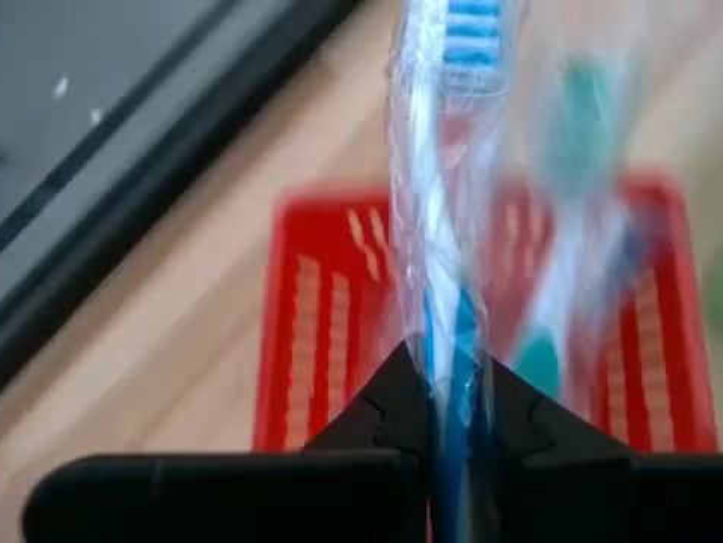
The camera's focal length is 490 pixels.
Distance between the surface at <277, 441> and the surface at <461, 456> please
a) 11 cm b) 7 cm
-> b
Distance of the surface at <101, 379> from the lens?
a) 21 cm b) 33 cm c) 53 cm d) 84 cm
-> a
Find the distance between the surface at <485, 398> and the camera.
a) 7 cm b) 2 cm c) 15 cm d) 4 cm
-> a
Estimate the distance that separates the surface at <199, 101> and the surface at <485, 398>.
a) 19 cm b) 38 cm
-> a
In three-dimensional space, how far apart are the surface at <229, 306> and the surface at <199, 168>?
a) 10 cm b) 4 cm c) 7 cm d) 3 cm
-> c
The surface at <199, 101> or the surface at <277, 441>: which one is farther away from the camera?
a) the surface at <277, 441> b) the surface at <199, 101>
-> b
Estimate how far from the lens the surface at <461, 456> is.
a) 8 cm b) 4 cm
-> a
